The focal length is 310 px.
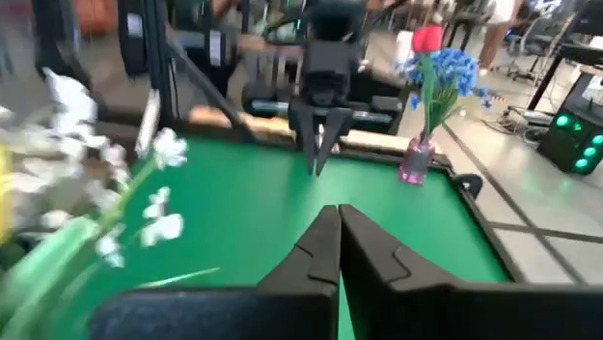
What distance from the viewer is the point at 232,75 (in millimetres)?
2236

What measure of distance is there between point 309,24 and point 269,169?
45.2 centimetres

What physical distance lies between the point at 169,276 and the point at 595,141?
12.717 feet

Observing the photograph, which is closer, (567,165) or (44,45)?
(44,45)

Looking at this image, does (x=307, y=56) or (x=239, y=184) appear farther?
(x=239, y=184)

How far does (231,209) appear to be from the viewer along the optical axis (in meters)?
0.614

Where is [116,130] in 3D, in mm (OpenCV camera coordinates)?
(-478, -101, 799)

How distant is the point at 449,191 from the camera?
2.631 ft

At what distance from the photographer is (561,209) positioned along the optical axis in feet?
8.368

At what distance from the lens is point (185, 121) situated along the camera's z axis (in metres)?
0.852

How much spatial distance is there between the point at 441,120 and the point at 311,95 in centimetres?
41.3

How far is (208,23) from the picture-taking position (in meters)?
2.073

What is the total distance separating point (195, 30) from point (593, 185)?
12.597 feet

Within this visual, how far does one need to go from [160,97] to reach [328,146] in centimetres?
55.0

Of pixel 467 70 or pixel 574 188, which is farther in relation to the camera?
pixel 574 188

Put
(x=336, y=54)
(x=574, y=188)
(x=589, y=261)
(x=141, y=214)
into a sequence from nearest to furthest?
1. (x=336, y=54)
2. (x=141, y=214)
3. (x=589, y=261)
4. (x=574, y=188)

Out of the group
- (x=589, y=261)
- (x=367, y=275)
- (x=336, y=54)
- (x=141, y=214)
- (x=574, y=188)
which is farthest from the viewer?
(x=574, y=188)

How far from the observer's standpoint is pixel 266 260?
20.41 inches

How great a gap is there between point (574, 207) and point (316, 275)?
3.443 m

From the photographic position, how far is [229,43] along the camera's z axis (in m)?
2.131

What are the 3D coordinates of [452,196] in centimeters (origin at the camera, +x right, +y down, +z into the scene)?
(37.8, 6.6, 78.1)

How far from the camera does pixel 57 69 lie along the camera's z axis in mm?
730

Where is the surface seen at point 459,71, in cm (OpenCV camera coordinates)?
(30.0, -18.6, 58.7)
